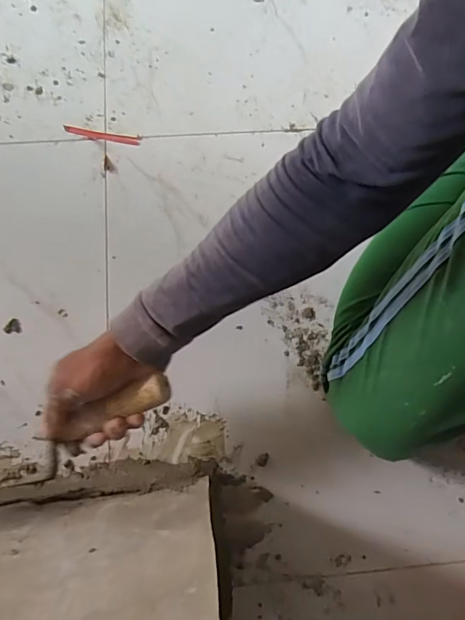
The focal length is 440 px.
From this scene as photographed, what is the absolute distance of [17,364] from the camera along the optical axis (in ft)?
1.934

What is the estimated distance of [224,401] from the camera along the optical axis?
1.941 feet

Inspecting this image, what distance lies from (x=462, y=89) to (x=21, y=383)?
574mm

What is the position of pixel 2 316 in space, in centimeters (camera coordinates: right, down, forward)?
(-31.1, 0.8, 59.9)

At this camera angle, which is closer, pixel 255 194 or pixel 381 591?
pixel 255 194

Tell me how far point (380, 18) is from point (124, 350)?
2.309ft

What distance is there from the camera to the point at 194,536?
328mm

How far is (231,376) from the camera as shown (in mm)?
596

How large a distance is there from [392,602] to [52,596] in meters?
0.458

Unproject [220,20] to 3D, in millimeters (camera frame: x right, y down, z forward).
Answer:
(-20, -482, 701)

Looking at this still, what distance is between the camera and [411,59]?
0.228 metres

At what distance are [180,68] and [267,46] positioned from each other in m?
0.149

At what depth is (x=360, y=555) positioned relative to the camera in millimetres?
568

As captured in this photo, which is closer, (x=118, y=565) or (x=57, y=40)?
(x=118, y=565)

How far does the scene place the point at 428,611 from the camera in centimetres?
56.0

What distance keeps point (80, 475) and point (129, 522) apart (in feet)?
0.667

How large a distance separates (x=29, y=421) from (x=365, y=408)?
1.353 ft

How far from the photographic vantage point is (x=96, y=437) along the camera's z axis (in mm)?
448

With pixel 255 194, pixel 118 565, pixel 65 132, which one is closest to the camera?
pixel 118 565

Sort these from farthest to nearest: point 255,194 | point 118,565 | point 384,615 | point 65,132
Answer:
1. point 65,132
2. point 384,615
3. point 255,194
4. point 118,565

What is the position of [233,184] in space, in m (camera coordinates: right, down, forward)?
(0.000, -0.187, 0.645)

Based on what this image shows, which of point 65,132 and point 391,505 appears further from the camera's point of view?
point 65,132

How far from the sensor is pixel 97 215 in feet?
2.024
